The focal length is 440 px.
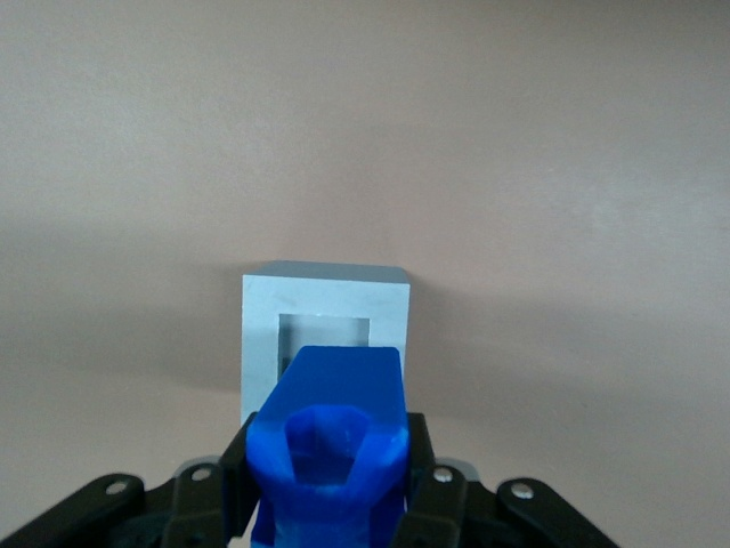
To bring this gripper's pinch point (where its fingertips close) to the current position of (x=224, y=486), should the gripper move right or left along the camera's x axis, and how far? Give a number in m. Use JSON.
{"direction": "left", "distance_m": 0.025}

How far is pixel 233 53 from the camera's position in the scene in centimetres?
29.6

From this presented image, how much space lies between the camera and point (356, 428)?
5.39 inches

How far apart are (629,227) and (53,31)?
16.59 inches

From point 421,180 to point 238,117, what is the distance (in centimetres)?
13.4

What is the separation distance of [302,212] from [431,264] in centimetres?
9.9

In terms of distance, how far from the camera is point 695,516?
34.6 cm

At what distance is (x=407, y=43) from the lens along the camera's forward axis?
0.974ft

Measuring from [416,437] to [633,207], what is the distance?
27.2cm

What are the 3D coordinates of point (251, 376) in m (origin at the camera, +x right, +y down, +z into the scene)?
(-0.066, 0.057, 0.245)

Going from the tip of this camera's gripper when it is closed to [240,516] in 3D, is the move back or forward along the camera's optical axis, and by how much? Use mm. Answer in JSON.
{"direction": "back", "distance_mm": 41}

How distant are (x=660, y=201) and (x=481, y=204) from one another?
0.130 m

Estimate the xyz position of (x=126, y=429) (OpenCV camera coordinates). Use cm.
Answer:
(-18.5, 11.8, 33.1)

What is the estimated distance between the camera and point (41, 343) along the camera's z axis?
1.055ft

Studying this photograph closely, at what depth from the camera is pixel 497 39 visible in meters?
0.297

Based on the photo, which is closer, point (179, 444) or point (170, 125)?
point (170, 125)

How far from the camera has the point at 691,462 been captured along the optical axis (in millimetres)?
340

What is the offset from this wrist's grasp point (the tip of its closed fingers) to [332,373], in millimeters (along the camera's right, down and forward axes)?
(-5, -16, 12)

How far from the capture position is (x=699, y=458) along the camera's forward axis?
0.340 meters

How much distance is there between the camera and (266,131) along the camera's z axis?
0.303 m

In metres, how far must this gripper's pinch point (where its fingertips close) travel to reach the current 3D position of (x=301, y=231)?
0.183

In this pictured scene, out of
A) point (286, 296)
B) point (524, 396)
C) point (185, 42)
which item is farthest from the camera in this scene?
point (524, 396)

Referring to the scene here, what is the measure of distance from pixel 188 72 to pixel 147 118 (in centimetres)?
4.2

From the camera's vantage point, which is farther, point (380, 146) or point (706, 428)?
point (706, 428)

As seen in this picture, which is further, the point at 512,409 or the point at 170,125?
the point at 512,409

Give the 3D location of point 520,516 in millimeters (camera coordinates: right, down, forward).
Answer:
(33, 53, 95)

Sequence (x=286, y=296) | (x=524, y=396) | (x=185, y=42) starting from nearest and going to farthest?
1. (x=286, y=296)
2. (x=185, y=42)
3. (x=524, y=396)
